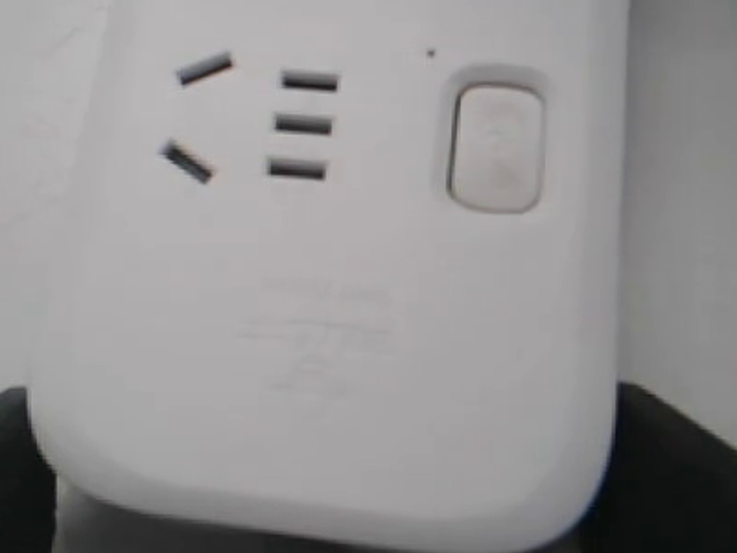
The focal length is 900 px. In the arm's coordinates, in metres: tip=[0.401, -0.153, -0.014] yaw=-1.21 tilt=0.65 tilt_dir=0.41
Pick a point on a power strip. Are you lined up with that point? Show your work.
Power strip: pixel (330, 325)
Going straight down, the gripper lands at: (325, 488)
Gap right in the image ≈ 0.002 m
Gap up in the image ≈ 0.016 m
Image right, in the arm's axes = (cos(yaw), sin(yaw)) = (cos(-1.21), sin(-1.21)) = (0.353, -0.936)
Image up, in the arm's axes = (-sin(yaw), cos(yaw)) = (0.936, 0.353)
Move = gap right * image right + gap up * image up = 0.002 * (0.353, -0.936) + 0.016 * (0.936, 0.353) = (0.016, 0.004) m
Goal = tip + move = (0.401, -0.153) + (0.016, 0.004) = (0.417, -0.149) m
Length of the move = sqrt(0.016^2 + 0.004^2) = 0.016 m
Lined up (within 0.02 m)? 0.016 < 0.02, so yes
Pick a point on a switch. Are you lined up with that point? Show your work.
Switch: pixel (498, 148)
Going straight down, the gripper lands at: (325, 488)
Gap right in the image ≈ 0.021 m
Gap up in the image ≈ 0.038 m
Image right, in the arm's axes = (cos(yaw), sin(yaw)) = (cos(-1.21), sin(-1.21)) = (0.353, -0.936)
Image up, in the arm's axes = (-sin(yaw), cos(yaw)) = (0.936, 0.353)
Move = gap right * image right + gap up * image up = 0.021 * (0.353, -0.936) + 0.038 * (0.936, 0.353) = (0.043, -0.006) m
Goal = tip + move = (0.401, -0.153) + (0.043, -0.006) = (0.444, -0.159) m
Length of the move = sqrt(0.043^2 + (-0.006)^2) = 0.043 m
Lined up (within 0.02 m)? 0.043 >= 0.02, so no
